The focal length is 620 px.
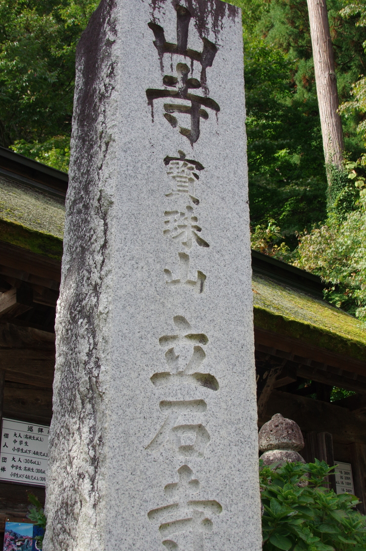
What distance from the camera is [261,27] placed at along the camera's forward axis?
1968 centimetres

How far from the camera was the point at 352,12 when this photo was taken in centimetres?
1367

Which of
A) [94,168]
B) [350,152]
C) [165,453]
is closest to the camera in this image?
[165,453]

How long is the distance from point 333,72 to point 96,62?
1411 centimetres

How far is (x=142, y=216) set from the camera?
2836mm

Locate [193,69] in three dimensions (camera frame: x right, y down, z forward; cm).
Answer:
(6, -109, 333)

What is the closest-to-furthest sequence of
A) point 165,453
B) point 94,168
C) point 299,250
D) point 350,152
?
point 165,453 → point 94,168 → point 299,250 → point 350,152

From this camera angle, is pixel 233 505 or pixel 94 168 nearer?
pixel 233 505

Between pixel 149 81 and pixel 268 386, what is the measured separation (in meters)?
3.92

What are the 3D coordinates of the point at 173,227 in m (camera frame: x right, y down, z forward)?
(-0.04, -0.22, 2.89)

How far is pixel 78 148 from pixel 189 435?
1597 millimetres

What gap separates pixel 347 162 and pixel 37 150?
24.7 feet

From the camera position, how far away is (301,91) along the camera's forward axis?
18.5 meters

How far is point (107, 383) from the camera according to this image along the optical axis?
246 cm

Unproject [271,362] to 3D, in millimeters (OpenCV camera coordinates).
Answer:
(906, 894, 6268)

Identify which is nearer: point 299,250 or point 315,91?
point 299,250

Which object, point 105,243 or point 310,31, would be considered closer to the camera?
point 105,243

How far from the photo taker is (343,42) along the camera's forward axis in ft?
58.5

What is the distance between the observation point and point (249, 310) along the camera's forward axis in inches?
115

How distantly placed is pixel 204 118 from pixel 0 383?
2778 millimetres

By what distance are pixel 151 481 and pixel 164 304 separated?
75 cm

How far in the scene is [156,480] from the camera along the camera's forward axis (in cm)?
238

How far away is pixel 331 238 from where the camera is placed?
40.5 feet
